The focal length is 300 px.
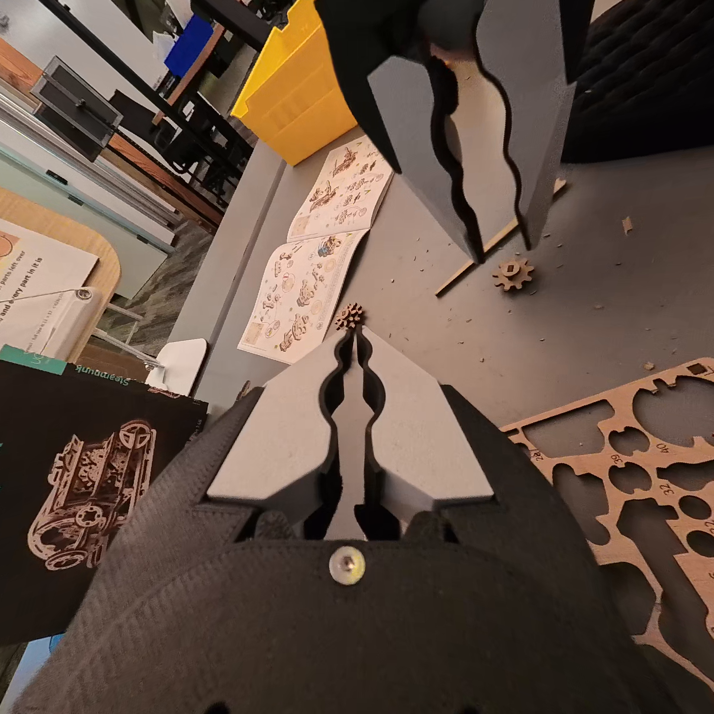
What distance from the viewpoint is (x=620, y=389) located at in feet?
0.444

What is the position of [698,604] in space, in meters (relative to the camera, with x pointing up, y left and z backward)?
(-0.083, -0.114, -0.100)

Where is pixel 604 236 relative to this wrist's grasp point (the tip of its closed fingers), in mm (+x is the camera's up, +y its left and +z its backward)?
(53, -139, -15)

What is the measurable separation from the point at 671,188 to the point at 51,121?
2611mm

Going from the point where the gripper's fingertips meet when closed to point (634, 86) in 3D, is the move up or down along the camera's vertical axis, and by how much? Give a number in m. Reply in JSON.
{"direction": "up", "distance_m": 0.139}

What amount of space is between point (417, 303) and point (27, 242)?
0.380m

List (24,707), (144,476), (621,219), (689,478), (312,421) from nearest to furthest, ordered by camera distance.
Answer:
1. (24,707)
2. (312,421)
3. (689,478)
4. (621,219)
5. (144,476)

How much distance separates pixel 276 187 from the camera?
494 millimetres

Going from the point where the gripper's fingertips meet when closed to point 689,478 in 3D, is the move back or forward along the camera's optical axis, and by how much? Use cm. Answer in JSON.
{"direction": "back", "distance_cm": 3.9}

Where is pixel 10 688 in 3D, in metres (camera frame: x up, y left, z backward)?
(-0.406, 0.425, -0.367)

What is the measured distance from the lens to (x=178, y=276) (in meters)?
3.132

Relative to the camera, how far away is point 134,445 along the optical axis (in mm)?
282

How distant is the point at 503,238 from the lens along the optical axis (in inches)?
8.01

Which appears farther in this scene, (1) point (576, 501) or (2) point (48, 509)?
(2) point (48, 509)

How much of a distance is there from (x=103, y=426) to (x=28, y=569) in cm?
10.7

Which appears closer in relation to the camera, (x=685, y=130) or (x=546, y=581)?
(x=546, y=581)

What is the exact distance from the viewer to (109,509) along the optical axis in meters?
0.264

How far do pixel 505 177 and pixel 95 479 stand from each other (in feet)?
1.356

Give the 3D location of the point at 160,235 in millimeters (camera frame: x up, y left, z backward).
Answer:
(1466, 2375, -3627)

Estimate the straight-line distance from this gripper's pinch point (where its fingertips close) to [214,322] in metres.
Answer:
0.350

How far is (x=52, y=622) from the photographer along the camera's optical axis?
9.09 inches

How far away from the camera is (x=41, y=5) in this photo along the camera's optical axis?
10.902 feet

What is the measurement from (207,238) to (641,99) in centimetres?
349.0

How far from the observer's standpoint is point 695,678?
0.093 meters

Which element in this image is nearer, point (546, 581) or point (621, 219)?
point (546, 581)

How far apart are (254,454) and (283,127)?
492 mm

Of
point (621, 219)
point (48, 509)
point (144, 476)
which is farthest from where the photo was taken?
point (144, 476)
